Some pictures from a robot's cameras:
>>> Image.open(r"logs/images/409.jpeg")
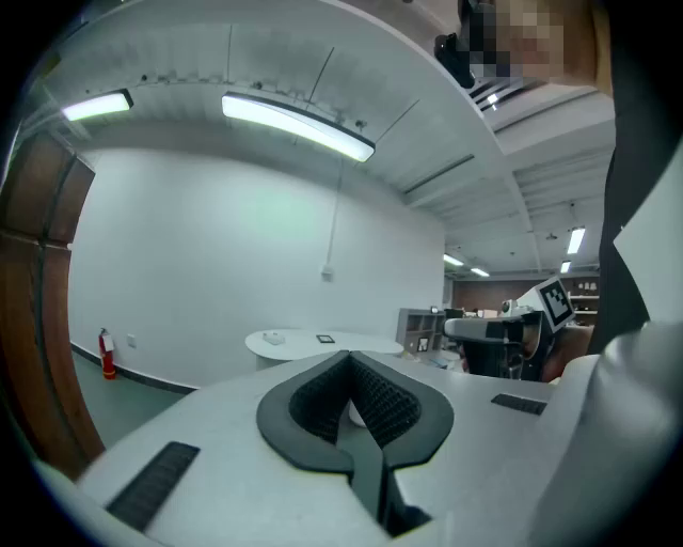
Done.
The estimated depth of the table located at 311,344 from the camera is 1.04 meters.
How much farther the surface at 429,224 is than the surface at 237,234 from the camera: 0.99 meters.
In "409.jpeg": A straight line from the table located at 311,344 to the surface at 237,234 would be 1.02 meters long.
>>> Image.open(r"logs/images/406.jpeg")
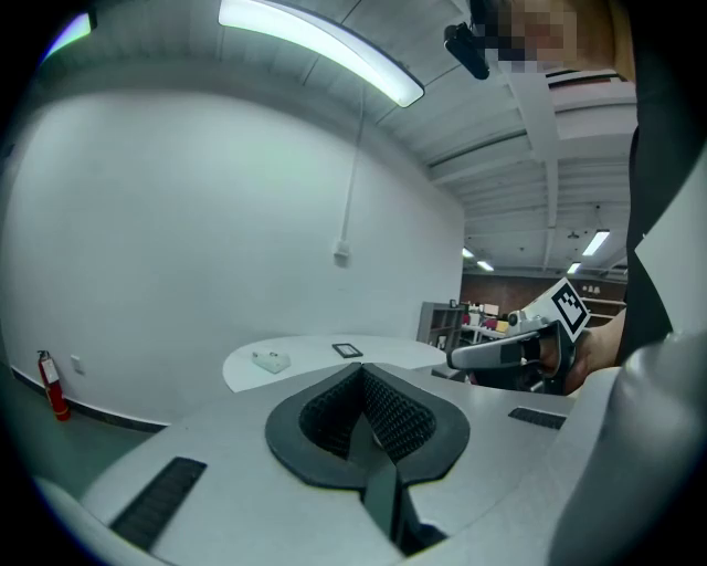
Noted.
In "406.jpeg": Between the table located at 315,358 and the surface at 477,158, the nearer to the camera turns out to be the table located at 315,358.
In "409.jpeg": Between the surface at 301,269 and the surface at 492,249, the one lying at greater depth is the surface at 492,249.
